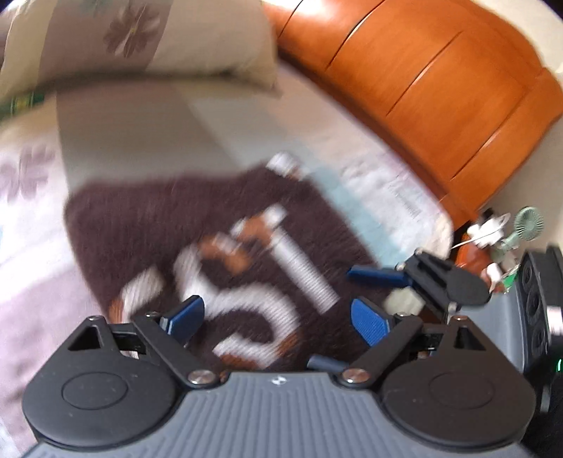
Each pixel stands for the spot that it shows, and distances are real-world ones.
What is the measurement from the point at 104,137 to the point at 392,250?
0.484m

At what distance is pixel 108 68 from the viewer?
33.9cm

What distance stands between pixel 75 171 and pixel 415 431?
1.229 ft

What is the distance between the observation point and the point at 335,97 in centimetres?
71.1

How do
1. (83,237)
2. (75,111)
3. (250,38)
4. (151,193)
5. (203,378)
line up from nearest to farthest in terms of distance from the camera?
1. (203,378)
2. (83,237)
3. (151,193)
4. (75,111)
5. (250,38)

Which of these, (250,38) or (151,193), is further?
(250,38)

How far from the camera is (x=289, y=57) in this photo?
29.82 inches

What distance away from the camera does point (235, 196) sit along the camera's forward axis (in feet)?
0.795

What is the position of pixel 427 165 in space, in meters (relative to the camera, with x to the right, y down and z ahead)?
(0.403, -0.200, 0.616)

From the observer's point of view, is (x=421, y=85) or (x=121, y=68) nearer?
(x=121, y=68)

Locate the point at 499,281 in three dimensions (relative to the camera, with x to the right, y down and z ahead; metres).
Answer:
(0.555, 0.110, 0.477)

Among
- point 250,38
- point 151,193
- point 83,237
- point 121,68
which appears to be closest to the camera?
point 83,237

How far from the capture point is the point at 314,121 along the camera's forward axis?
0.556 meters

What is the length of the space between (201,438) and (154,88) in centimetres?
52.8

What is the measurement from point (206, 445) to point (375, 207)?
46.8cm

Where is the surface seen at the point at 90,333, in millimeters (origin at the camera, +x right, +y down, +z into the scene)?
(-74, 37, 76)

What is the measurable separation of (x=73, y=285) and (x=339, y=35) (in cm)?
89.3

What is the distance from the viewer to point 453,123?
0.525m

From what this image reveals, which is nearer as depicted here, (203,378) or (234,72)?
(203,378)

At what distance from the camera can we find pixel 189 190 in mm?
224

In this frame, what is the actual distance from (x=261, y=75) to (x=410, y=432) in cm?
67.3

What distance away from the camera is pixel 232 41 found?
1.477 feet

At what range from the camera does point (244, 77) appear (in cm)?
53.3
